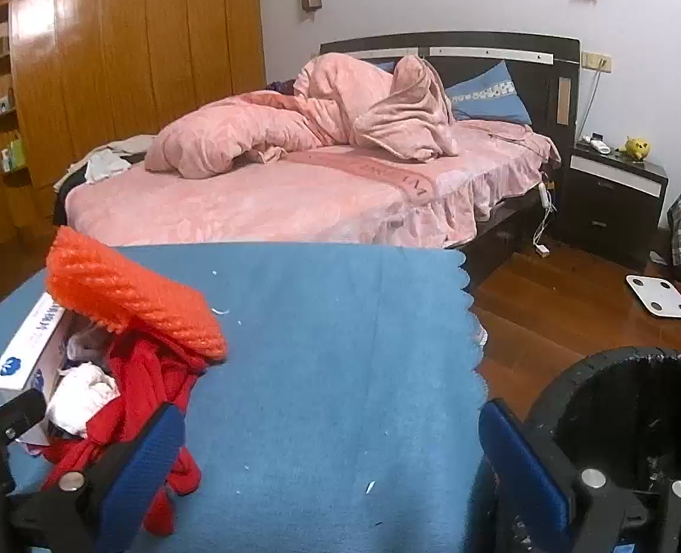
Give me the range from the camera to the spot at pixel (272,197). Report lengths in m. Tell me briefly.
Answer: 0.765 meters.
am i right that the spot at pixel (269,37) is further from camera than the box at (27,344)
Answer: yes
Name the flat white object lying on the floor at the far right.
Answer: It looks like a bathroom scale.
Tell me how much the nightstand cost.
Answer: I can't tell what the nightstand cost from a photo.
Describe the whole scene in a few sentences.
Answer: This is a bedroom with an unmade bed covered in pink bedding, next to a dark nightstand and a wooden floor. In the foreground, a surface with a blue cloth holds a pile of red, orange and white items, with a black bin to the right. Two gripper fingers with blue pads show at the bottom of the view.
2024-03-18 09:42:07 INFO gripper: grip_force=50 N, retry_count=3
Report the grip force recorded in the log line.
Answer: The recorded grip force is 50 N.
Between the wood floor at (586,301) and the spot at pixel (83,126), which is further from where the shot was taken? Tell me briefly.
Answer: The spot at pixel (83,126) is farther.
Estimate the real-world distance between the spot at pixel (83,126) and the wood floor at (586,301). Report lengths in m. Tell me briefly.
Answer: That's roughly 3.417 meters.
